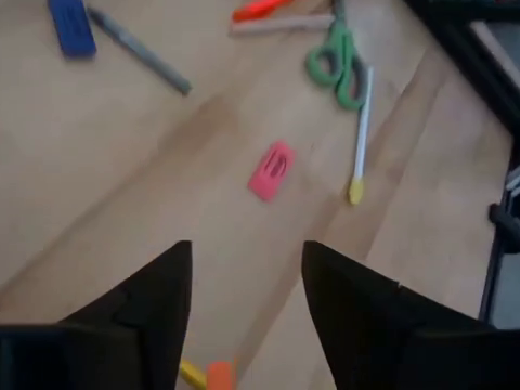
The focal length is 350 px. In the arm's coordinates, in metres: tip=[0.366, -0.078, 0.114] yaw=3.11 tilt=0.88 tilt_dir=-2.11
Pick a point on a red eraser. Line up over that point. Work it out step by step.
Red eraser: at (277, 160)
Where the gripper would land: (134, 298)
Offset right in the picture ~ 0.101 m
Offset up in the picture ~ 0.109 m
Picture right, in the arm's axes = (cos(yaw), sin(yaw)) = (cos(3.11), sin(3.11)) = (-1.000, 0.032)
Picture up, in the arm's axes = (-sin(yaw), cos(yaw)) = (-0.032, -1.000)
Move = offset right * picture right + offset up * picture up = 0.101 * (-1.000, 0.032) + 0.109 * (-0.032, -1.000) = (-0.104, -0.106) m
Target = tip + move = (0.366, -0.078) + (-0.104, -0.106) = (0.262, -0.184) m
Distance to move = sqrt((-0.104)**2 + (-0.106)**2) = 0.148 m
Lined up to begin with (within 0.02 m)? 0.148 >= 0.02, so no
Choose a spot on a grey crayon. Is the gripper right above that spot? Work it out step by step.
Grey crayon: at (104, 22)
Where the gripper would land: (134, 298)
Offset right in the picture ~ -0.042 m
Offset up in the picture ~ 0.183 m
Picture right, in the arm's axes = (cos(yaw), sin(yaw)) = (cos(3.11), sin(3.11)) = (-1.000, 0.032)
Picture up, in the arm's axes = (-sin(yaw), cos(yaw)) = (-0.032, -1.000)
Move = offset right * picture right + offset up * picture up = -0.042 * (-1.000, 0.032) + 0.183 * (-0.032, -1.000) = (0.036, -0.184) m
Target = tip + move = (0.366, -0.078) + (0.036, -0.184) = (0.402, -0.262) m
Distance to move = sqrt(0.036**2 + (-0.184)**2) = 0.187 m
Lined up (within 0.02 m)? 0.187 >= 0.02, so no
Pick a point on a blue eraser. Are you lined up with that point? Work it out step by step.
Blue eraser: at (80, 33)
Where the gripper would land: (134, 298)
Offset right in the picture ~ -0.055 m
Offset up in the picture ~ 0.164 m
Picture right, in the arm's axes = (cos(yaw), sin(yaw)) = (cos(3.11), sin(3.11)) = (-1.000, 0.032)
Picture up, in the arm's axes = (-sin(yaw), cos(yaw)) = (-0.032, -1.000)
Move = offset right * picture right + offset up * picture up = -0.055 * (-1.000, 0.032) + 0.164 * (-0.032, -1.000) = (0.050, -0.166) m
Target = tip + move = (0.366, -0.078) + (0.050, -0.166) = (0.416, -0.244) m
Distance to move = sqrt(0.050**2 + (-0.166)**2) = 0.173 m
Lined up (within 0.02 m)? 0.173 >= 0.02, so no
